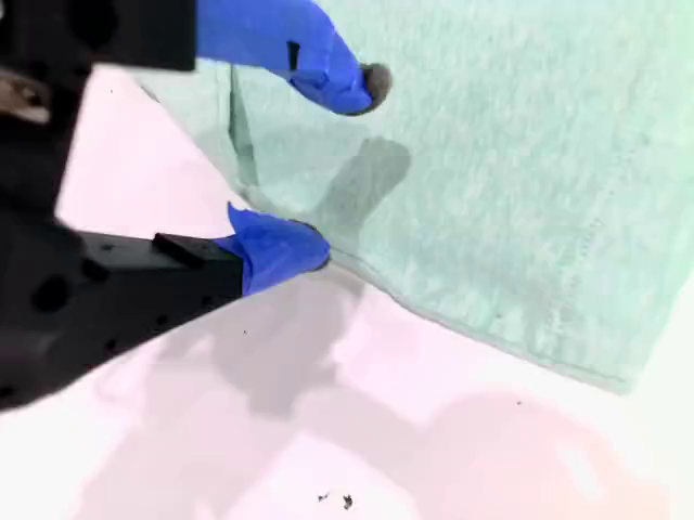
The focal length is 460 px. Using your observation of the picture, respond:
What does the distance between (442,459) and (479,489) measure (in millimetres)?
11

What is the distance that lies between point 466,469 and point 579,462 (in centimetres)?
2.8

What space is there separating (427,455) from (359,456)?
0.068 ft

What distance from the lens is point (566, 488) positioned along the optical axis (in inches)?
4.56

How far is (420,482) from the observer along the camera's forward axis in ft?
0.423

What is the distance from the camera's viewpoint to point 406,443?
13.4cm

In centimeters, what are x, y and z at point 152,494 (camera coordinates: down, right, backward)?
(9.1, -7.4, -16.1)

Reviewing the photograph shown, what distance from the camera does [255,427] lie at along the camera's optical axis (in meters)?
0.154

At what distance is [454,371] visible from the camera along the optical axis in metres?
0.134

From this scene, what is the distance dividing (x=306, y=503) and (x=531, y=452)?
68mm

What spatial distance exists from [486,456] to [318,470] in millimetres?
50

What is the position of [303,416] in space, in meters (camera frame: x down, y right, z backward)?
(0.058, -0.021, -0.148)

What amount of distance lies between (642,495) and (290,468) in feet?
0.309

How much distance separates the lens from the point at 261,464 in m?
0.149

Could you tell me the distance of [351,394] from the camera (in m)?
0.144

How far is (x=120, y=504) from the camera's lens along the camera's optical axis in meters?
0.165

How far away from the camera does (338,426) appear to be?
5.62 inches

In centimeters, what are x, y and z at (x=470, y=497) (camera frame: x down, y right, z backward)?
(7.1, 2.6, -12.3)
